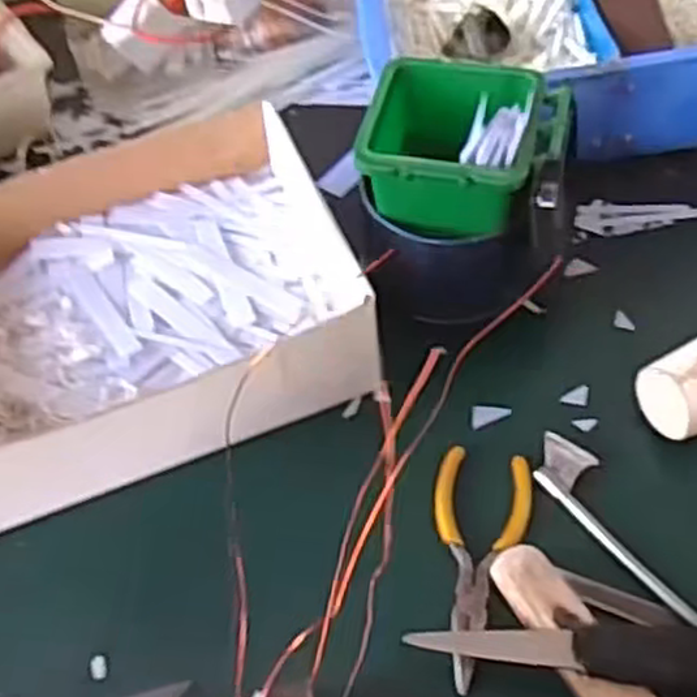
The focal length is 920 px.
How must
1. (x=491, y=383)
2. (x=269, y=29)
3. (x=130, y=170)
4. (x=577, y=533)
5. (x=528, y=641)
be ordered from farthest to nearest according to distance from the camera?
(x=269, y=29) > (x=130, y=170) > (x=491, y=383) > (x=577, y=533) > (x=528, y=641)

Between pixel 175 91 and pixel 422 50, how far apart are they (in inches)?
7.47

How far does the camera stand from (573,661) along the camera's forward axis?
40.6 centimetres

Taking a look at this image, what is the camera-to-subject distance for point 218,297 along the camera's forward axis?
0.516 meters

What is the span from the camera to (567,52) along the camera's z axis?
0.587 meters

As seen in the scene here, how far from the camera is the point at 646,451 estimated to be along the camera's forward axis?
48.8 cm

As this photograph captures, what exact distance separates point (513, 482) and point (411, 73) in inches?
8.87

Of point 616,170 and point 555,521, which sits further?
point 616,170

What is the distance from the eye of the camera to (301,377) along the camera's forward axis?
476 mm

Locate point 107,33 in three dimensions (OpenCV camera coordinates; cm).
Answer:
(-17.1, -22.3, 66.3)

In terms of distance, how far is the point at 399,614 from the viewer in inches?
16.63

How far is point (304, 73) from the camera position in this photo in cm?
68.0

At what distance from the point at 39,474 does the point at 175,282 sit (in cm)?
13.0

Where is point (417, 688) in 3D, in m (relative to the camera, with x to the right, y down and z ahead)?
(0.031, 0.155, 0.414)

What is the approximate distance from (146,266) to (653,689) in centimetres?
34.4

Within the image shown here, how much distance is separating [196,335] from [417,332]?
126 mm

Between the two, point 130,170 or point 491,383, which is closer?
point 491,383

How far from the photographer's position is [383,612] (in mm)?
421

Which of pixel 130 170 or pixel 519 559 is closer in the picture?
pixel 519 559

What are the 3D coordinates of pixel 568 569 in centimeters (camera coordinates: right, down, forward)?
(10.7, 10.8, 44.4)

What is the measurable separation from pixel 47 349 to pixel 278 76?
0.290 meters

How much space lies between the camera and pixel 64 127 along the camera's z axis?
0.676 metres

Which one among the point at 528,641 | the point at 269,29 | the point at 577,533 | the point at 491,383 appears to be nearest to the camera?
the point at 528,641
